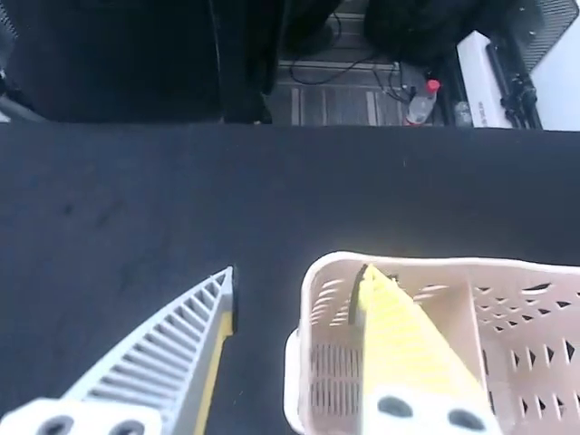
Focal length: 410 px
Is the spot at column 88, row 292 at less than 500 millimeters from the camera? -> yes
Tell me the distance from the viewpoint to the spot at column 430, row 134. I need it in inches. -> ~14.5 inches
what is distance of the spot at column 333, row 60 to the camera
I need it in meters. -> ~1.303 meters
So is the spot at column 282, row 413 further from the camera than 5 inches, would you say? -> yes
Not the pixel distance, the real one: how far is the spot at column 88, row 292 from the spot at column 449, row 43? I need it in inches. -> ~44.9 inches
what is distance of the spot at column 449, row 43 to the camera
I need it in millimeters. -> ~1127 millimeters
